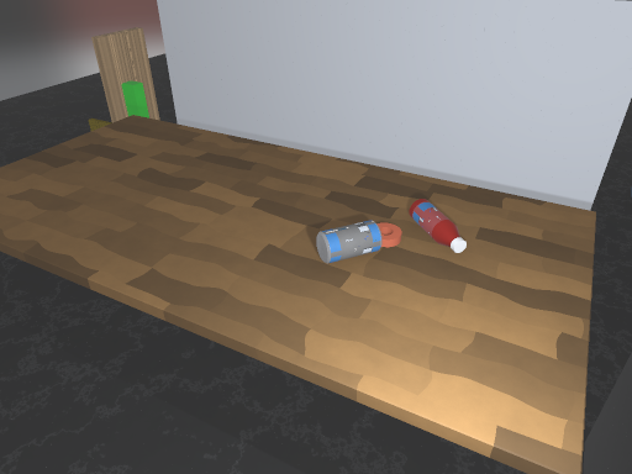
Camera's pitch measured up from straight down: 57°
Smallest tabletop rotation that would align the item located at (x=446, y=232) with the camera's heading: 20°
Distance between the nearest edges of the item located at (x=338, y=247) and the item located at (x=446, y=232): 12.1cm
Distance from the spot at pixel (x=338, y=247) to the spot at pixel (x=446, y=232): 23.4cm
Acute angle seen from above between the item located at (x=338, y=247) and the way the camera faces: 67°
